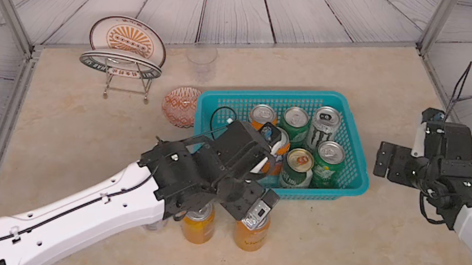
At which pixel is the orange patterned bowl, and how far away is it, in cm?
(178, 104), 107.3 cm
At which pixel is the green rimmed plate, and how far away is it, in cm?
(112, 62), 102.6 cm
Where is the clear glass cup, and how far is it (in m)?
(203, 57), 1.091 m
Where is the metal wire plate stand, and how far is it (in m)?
(137, 77), 1.087 m
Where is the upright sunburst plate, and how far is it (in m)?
(121, 33), 1.055 m
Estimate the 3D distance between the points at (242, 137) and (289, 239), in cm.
44.7
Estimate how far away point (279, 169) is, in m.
0.904
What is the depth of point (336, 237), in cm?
87.7
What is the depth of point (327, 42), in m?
1.266
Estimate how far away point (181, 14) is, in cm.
118.1
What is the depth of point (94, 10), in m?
1.165
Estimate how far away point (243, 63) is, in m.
1.211
